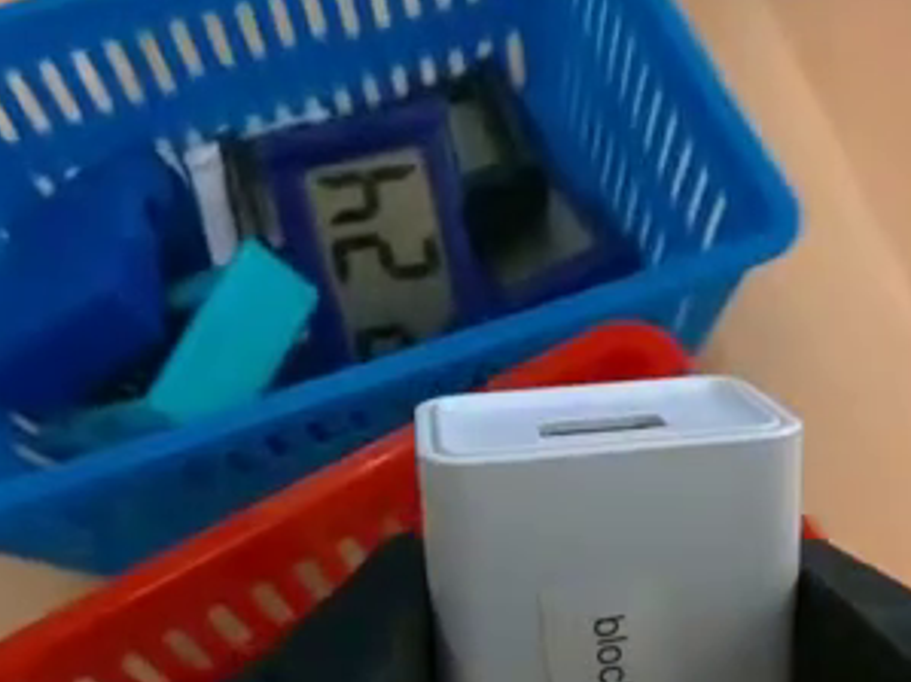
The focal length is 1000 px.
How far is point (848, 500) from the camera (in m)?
0.20
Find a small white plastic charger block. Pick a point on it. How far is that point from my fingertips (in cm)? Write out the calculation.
Where the fingertips would meet: at (626, 589), depth ≈ 10.9 cm
Small white plastic charger block: at (613, 488), depth ≈ 8.9 cm
Forward = object depth - fingertip depth = 8.9 - 10.9 = -2.0 cm
Right of the fingertips ≈ -0.3 cm
Down from the fingertips ≈ -1.2 cm
Straight-line distance = √(forward² + right² + down²) = √((-2.0)² + (-0.3)² + (-1.2)²) = 2.4 cm
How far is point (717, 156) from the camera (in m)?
0.17
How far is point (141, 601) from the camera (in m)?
0.14
